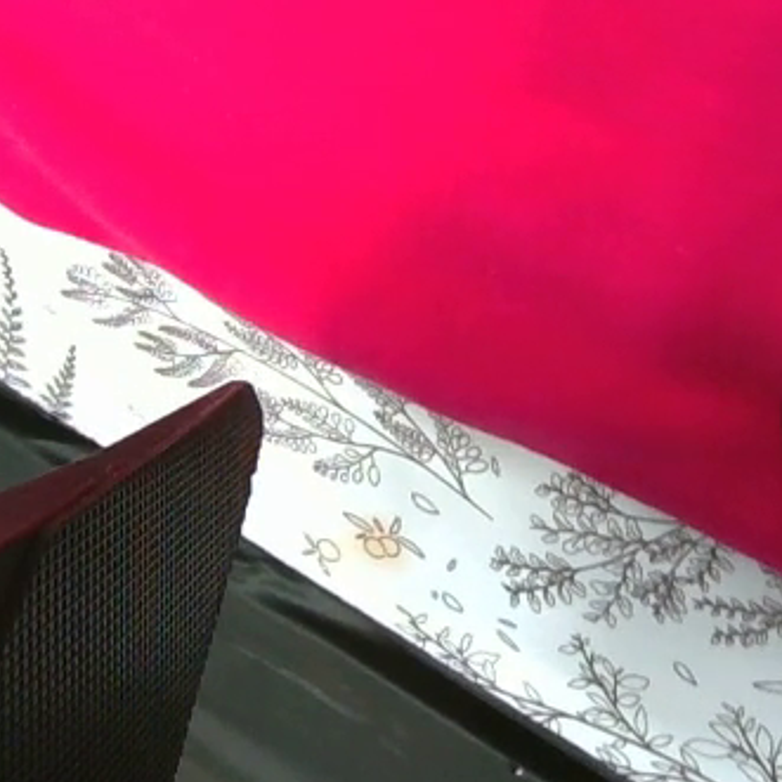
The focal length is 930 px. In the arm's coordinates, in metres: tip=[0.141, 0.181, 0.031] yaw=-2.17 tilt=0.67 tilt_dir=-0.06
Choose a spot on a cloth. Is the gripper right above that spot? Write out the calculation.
Cloth: pixel (700, 62)
Where the gripper would land: (560, 365)
Error right in the picture ≈ 0.022 m
Error up in the picture ≈ 0.053 m
Picture right, in the arm's axes = (cos(yaw), sin(yaw)) = (cos(-2.17), sin(-2.17)) = (-0.564, -0.826)
Picture up, in the arm's axes = (-sin(yaw), cos(yaw)) = (0.826, -0.564)
Move = error right * picture right + error up * picture up = 0.022 * (-0.564, -0.826) + 0.053 * (0.826, -0.564) = (0.031, -0.048) m
New position = tip + move = (0.141, 0.181) + (0.031, -0.048) = (0.172, 0.133) m
Distance to move = sqrt(0.031^2 + (-0.048)^2) = 0.057 m
Lined up (within 0.02 m)? 0.057 >= 0.02, so no
